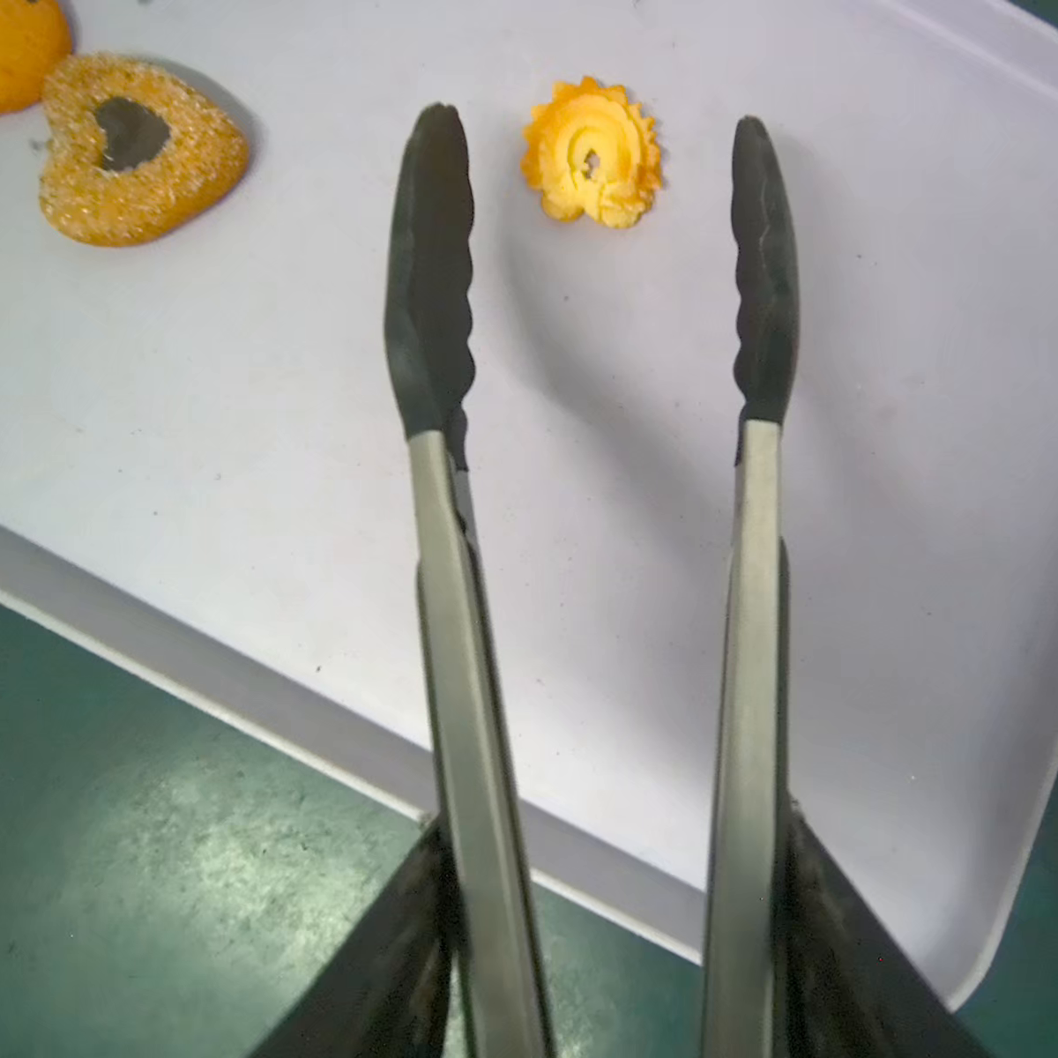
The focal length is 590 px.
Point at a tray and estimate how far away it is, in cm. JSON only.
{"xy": [114, 428], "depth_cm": 16.4}
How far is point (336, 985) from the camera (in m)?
0.067
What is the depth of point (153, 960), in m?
0.153
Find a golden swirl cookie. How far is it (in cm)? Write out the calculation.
Location: (143, 152)
Opposite edges: (142, 243), (147, 64)
Span in the image = √((147 - 142)² + (243 - 64)²) = 179 px
Actual span ≈ 4.8 cm
Distance = focal length · actual span / span in the image = 590 · 4.8 / 179 = 15.8 cm
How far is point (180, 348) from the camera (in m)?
0.168
